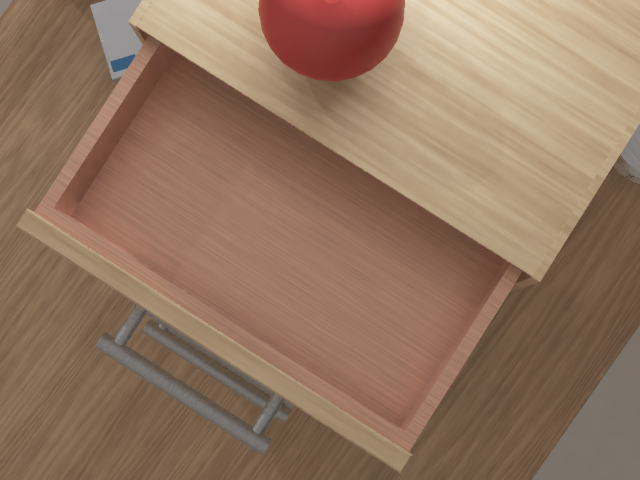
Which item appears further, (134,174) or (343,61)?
(134,174)

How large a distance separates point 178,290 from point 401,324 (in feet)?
0.465

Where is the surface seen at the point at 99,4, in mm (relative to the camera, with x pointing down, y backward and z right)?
(-185, -1274, -173)

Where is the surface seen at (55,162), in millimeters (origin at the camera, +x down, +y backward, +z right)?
(-63, -1316, -215)

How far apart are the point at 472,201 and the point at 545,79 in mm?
79

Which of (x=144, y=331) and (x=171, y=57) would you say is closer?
(x=171, y=57)

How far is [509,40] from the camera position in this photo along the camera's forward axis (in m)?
0.899

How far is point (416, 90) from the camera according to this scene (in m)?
0.897

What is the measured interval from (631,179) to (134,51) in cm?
40.8

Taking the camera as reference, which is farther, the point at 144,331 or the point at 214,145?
the point at 144,331

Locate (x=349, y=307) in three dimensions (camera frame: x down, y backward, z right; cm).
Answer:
(4.0, -96.9, 1.8)

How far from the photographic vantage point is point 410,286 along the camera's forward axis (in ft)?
3.179

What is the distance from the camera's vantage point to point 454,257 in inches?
38.19

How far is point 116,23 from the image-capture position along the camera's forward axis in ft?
4.175

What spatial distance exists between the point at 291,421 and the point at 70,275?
21.4 cm

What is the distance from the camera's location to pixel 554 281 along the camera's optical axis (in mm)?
1305

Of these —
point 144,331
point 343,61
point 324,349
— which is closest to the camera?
point 343,61

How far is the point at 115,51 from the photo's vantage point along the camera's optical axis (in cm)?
127.1

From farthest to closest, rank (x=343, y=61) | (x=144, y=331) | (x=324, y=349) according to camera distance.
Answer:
1. (x=144, y=331)
2. (x=324, y=349)
3. (x=343, y=61)

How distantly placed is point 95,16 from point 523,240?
0.510 meters

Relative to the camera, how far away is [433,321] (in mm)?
967

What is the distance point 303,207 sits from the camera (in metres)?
0.973

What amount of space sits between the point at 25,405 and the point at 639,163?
52.6 cm
